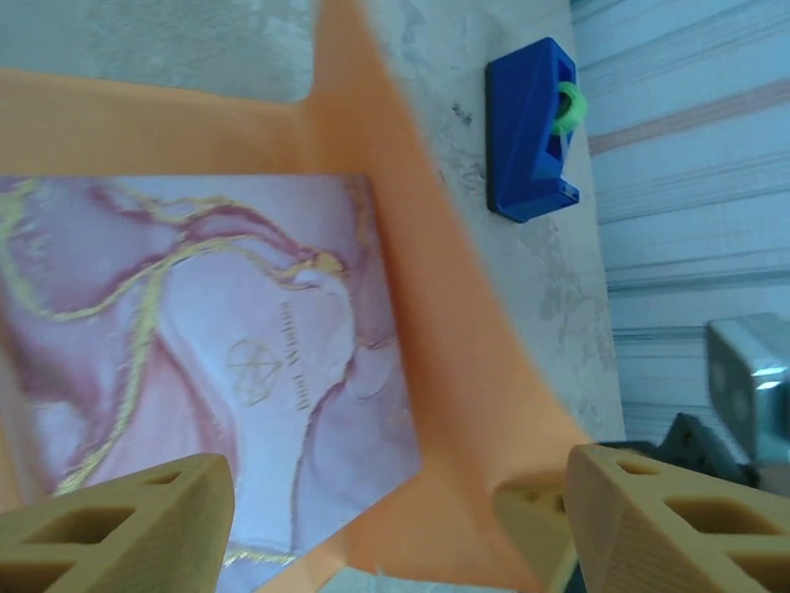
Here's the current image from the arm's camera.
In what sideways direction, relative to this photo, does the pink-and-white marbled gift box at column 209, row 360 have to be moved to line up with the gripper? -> right
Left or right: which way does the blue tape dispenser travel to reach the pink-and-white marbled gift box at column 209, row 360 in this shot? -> left
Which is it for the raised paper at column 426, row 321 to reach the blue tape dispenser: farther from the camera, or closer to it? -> farther
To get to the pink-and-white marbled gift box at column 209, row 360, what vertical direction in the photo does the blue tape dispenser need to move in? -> down
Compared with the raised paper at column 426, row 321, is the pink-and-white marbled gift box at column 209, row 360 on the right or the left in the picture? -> left
